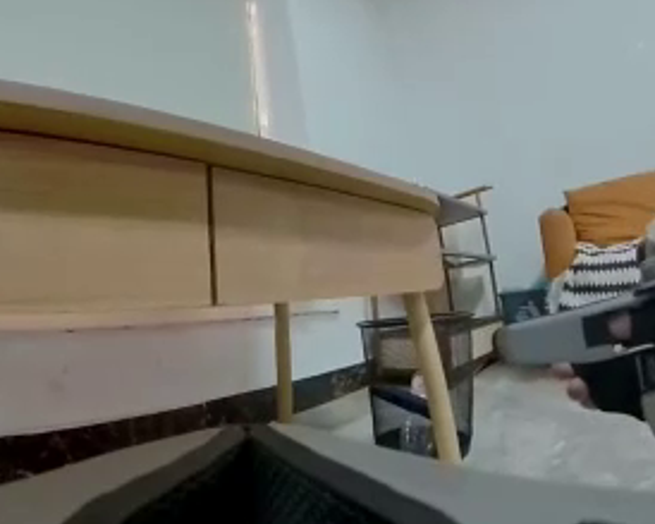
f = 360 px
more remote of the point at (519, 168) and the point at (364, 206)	point at (519, 168)
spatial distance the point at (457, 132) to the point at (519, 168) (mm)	410
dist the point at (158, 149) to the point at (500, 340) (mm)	273
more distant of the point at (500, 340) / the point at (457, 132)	point at (457, 132)
